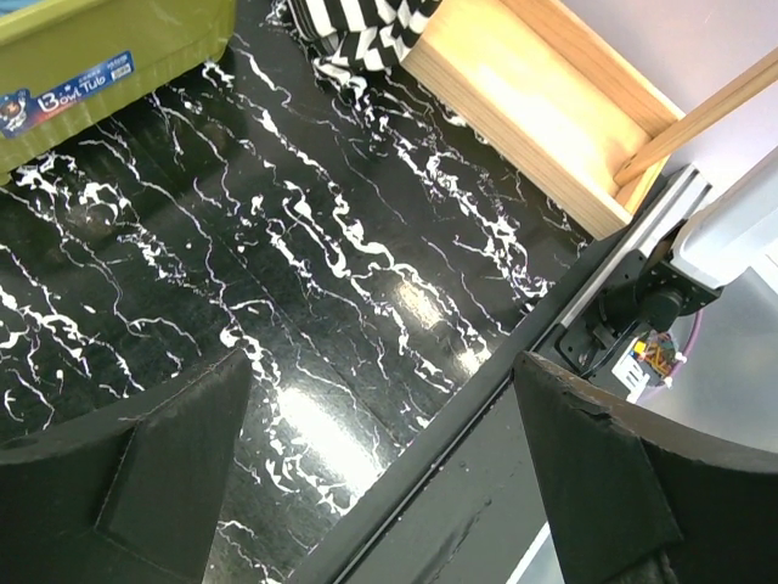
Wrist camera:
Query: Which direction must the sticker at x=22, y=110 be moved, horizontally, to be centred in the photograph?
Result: Right.
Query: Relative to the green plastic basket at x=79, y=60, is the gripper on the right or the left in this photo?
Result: Right.
